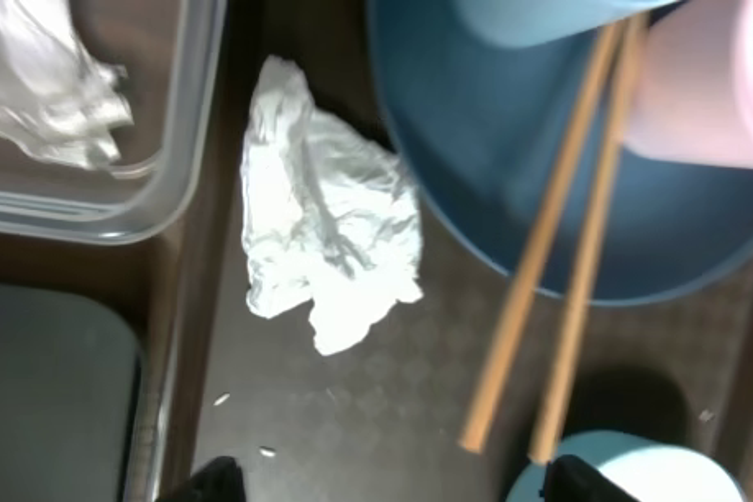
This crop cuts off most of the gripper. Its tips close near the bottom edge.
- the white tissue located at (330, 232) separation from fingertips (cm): 11.8
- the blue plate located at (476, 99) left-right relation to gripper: right
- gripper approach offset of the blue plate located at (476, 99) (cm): 17.0
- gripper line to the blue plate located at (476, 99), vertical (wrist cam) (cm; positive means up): 4.8
